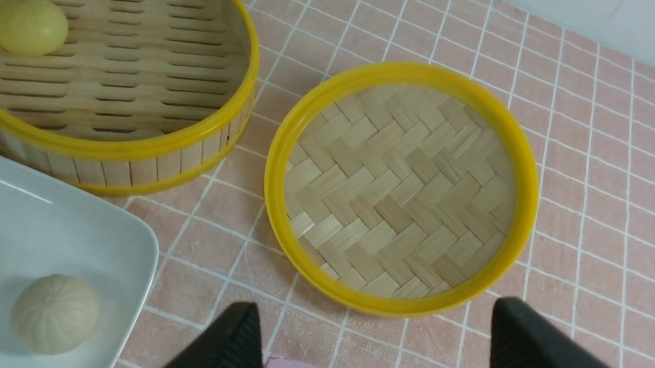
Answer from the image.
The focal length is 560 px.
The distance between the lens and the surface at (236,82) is 50.4 cm.
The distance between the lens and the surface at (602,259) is 53.1 cm.
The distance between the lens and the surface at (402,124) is 50.7 cm.
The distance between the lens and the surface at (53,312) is 36.2 cm.
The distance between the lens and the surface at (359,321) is 44.7 cm.
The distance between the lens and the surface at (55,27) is 46.0 cm.
